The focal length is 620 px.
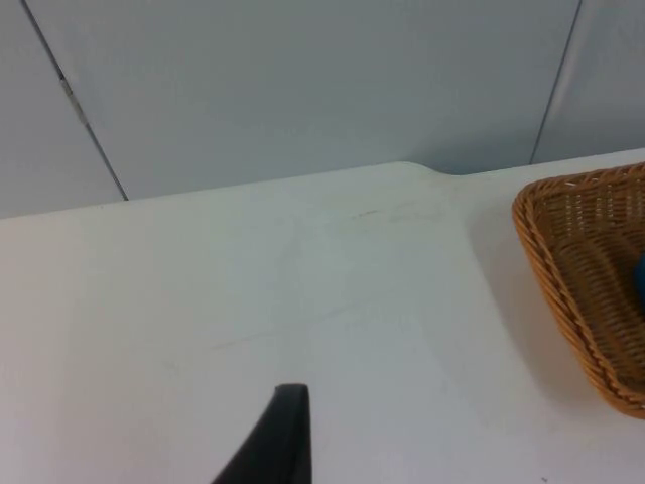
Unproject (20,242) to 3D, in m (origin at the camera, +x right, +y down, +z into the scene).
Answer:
(-0.274, -0.009, 0.559)

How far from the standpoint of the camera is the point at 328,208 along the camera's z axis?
565 millimetres

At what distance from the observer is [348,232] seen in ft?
1.80

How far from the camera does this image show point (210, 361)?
48.1 cm

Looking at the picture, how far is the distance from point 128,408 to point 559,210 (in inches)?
14.54

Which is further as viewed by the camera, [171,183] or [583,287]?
[171,183]

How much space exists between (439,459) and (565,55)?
348 mm

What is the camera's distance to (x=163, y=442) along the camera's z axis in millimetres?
446

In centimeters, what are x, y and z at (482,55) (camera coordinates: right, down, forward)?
(12.8, -16.1, 51.0)

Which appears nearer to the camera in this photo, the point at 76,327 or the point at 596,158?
the point at 76,327

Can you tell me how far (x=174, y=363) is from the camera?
0.48 meters

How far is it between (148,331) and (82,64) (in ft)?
0.68

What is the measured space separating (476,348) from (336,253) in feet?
0.47

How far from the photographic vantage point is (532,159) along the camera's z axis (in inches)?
24.95

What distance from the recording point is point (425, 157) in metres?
0.60

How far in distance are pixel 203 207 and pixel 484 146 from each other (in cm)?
27.7

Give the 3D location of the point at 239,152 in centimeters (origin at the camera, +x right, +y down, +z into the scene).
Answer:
(-7.8, -8.9, 55.2)

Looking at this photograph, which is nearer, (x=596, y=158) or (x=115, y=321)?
(x=115, y=321)

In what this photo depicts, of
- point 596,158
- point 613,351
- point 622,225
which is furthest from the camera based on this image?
point 596,158

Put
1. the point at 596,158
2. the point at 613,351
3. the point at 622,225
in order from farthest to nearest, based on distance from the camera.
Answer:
the point at 596,158 > the point at 622,225 > the point at 613,351

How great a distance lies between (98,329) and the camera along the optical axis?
1.651 feet

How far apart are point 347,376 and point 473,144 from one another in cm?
26.9

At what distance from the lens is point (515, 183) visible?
22.51 inches
